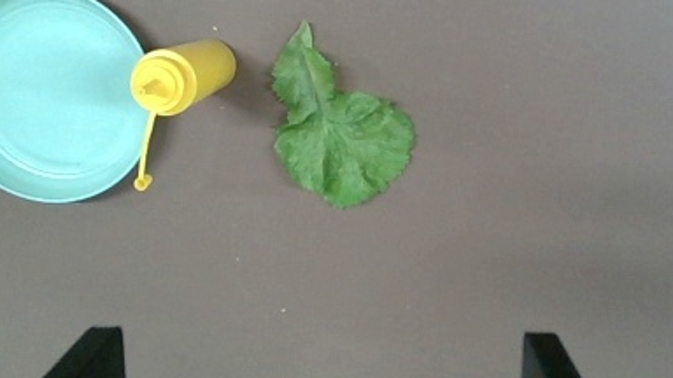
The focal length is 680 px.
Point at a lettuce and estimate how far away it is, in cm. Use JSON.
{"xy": [337, 133], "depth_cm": 61.6}
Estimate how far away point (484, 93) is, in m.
0.62
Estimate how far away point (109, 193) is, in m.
0.64
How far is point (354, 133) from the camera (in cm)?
61.8
